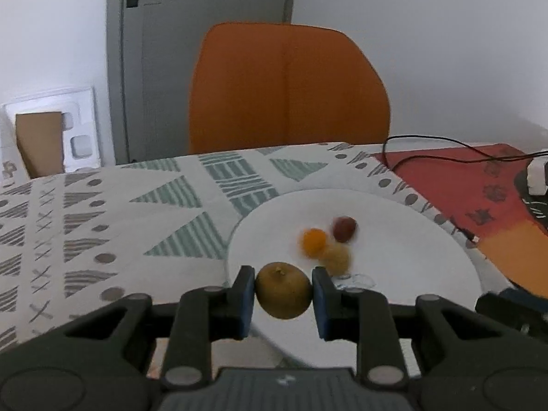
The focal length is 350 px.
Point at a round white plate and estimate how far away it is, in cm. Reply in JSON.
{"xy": [405, 256], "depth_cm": 30.3}
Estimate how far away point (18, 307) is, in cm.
20.1
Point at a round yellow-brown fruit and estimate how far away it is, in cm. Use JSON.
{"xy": [282, 286], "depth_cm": 12.9}
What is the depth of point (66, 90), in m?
1.277
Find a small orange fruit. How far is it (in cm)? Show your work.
Location: (312, 242)
Edge pixels: (313, 228), (313, 258)
Size in pixels = 258 - 228 = 30 px
Real size ≈ 2.6 cm
Distance = focal length * real size / size in pixels = 350 * 2.6 / 30 = 30.3 cm
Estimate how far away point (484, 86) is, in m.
0.779
